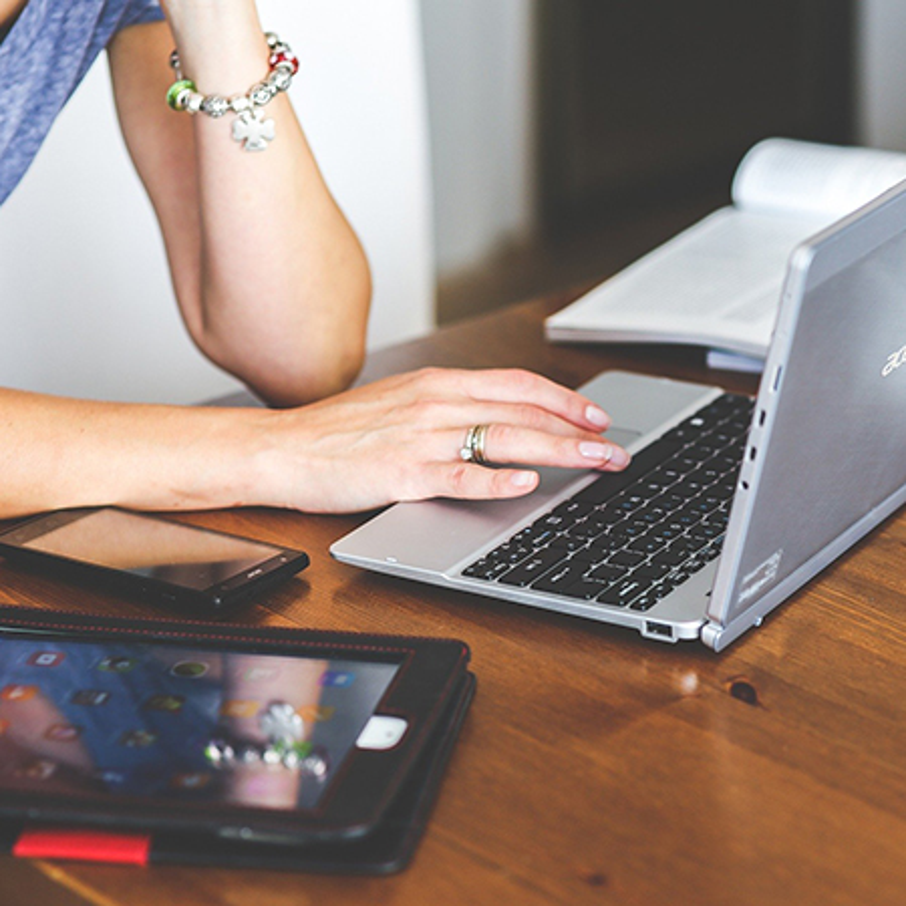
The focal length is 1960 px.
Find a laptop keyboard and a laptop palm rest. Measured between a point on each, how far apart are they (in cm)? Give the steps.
Laptop keyboard: pixel (635, 520), depth ≈ 91.0 cm
Laptop palm rest: pixel (500, 520), depth ≈ 92.5 cm
Gap across the image ≈ 6.2 cm
Depth gap = 92.5 − 91.0 = 1.5 cm
Total distance = √(gap across the image² + depth gap²) = √(6.2² + 1.5²) = 6.4 cm
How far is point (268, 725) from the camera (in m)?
0.755
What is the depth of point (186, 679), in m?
0.786
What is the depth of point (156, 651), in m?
0.805
